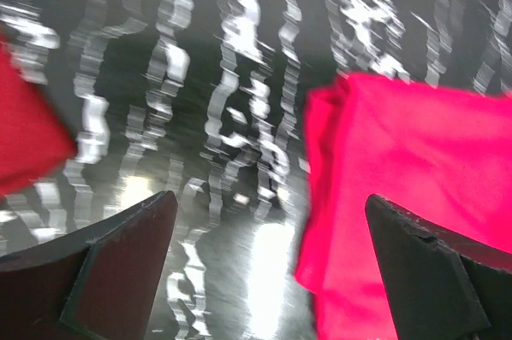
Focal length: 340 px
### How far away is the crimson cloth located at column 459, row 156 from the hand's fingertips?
The gap is 20.4 centimetres.

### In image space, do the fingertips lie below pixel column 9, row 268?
No.

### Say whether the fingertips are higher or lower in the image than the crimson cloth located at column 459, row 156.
The fingertips are lower in the image.

